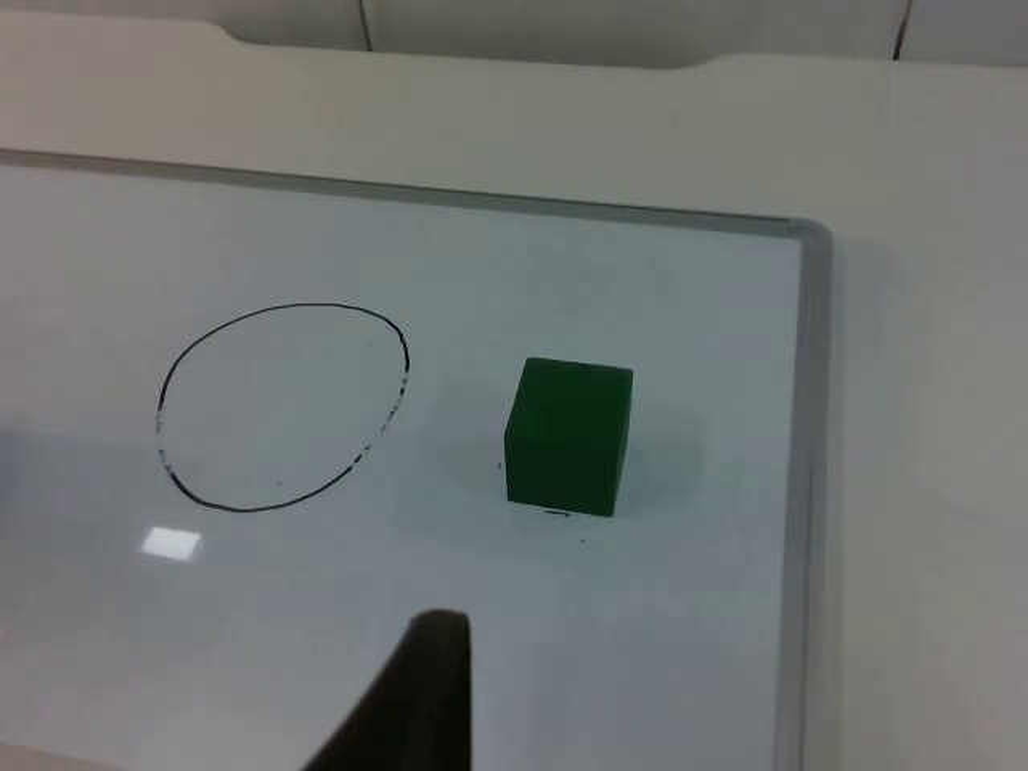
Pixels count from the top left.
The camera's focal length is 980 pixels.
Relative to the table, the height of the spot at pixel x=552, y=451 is 2 inches.
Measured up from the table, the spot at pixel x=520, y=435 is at 2 inches.
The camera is 14 inches above the table.
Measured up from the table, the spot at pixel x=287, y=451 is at 0 inches.
